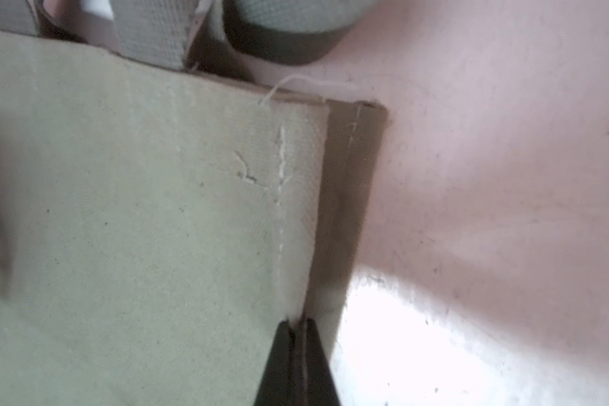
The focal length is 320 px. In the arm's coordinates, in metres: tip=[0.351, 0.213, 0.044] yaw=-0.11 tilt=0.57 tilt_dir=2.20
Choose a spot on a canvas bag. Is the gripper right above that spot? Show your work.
Canvas bag: pixel (161, 192)
Spot straight below the gripper: (333, 294)
Gap right in the picture: about -0.058 m
Gap up in the picture: about 0.038 m
Picture right, in the arm's axes = (cos(yaw), sin(yaw)) = (cos(-0.11), sin(-0.11)) = (0.994, -0.110)
Picture up, in the arm's axes = (-sin(yaw), cos(yaw)) = (0.110, 0.994)
Move = gap right * picture right + gap up * picture up = -0.058 * (0.994, -0.110) + 0.038 * (0.110, 0.994) = (-0.053, 0.044) m
Goal = tip + move = (0.351, 0.213) + (-0.053, 0.044) = (0.298, 0.257) m
Length of the move = sqrt((-0.053)^2 + 0.044^2) = 0.069 m
Lined up (within 0.02 m)? 0.069 >= 0.02, so no
